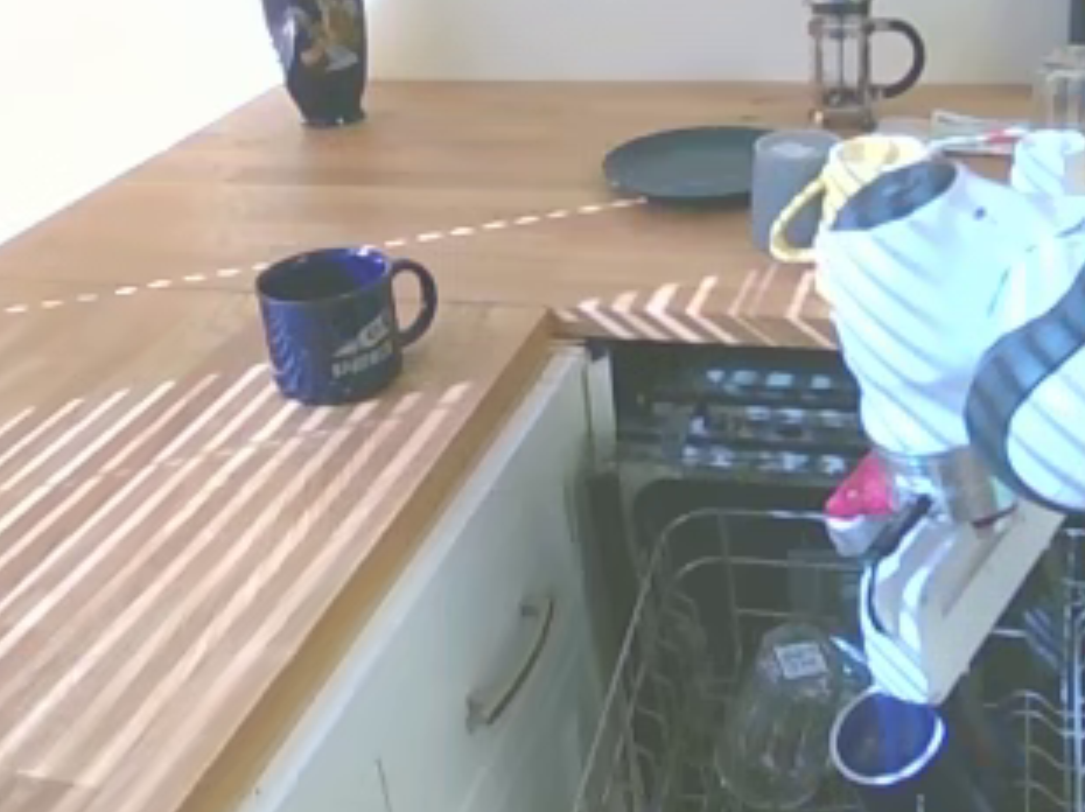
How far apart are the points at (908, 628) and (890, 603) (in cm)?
1.5
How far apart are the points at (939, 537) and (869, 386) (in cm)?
8.8
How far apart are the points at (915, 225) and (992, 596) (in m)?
0.228
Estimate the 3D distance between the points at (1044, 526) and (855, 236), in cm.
24.1
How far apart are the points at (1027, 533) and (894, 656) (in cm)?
12.1
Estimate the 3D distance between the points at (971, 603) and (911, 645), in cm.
5.3
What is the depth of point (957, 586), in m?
0.731
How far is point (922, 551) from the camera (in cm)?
71.6
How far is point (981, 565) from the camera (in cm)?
74.6
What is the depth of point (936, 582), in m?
0.708
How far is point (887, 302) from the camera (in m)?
0.676
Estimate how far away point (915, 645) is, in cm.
70.2
